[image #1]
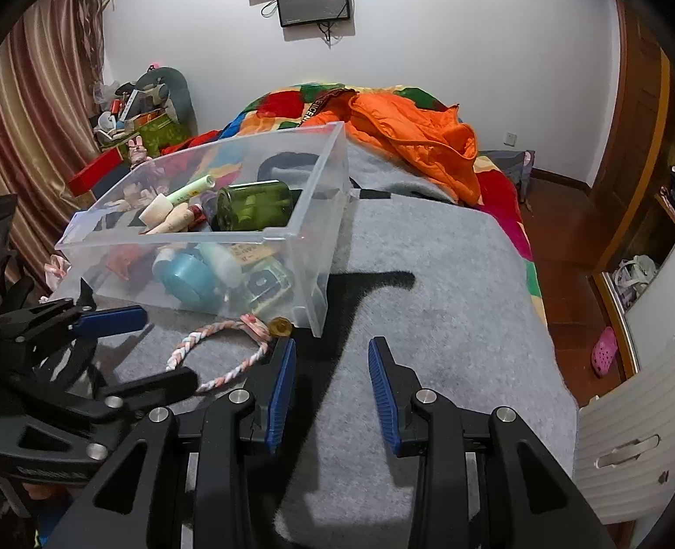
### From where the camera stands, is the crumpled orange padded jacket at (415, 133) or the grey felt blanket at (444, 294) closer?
grey felt blanket

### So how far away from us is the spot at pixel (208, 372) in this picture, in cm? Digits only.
14.2

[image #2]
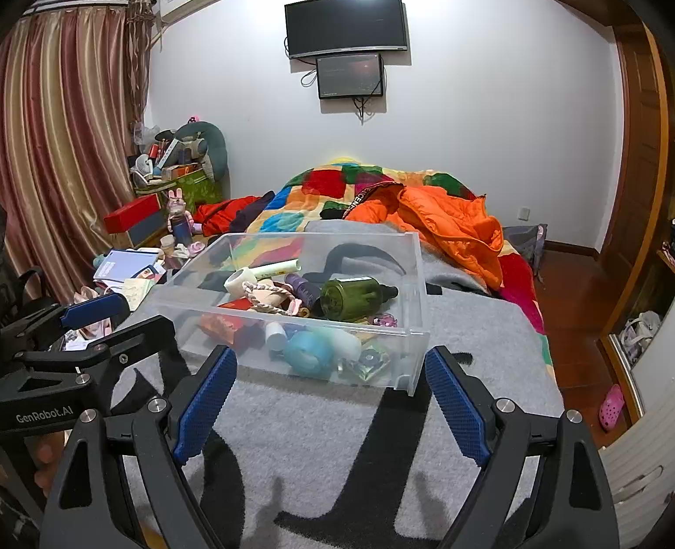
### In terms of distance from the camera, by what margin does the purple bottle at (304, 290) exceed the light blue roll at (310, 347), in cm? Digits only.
10.3

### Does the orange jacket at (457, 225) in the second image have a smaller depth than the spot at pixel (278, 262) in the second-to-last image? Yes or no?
No.

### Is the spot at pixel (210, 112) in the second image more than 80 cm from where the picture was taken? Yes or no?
Yes.

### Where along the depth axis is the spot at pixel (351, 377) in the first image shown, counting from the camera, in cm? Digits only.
14.0

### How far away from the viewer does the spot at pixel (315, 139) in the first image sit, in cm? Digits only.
22.2

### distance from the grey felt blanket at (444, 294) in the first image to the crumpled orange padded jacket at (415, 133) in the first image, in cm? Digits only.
35.8

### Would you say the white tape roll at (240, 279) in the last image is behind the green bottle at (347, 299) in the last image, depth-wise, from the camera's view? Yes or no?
Yes.

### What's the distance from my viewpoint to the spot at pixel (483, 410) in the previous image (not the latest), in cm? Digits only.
11.4

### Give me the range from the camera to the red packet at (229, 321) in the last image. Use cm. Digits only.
20.5

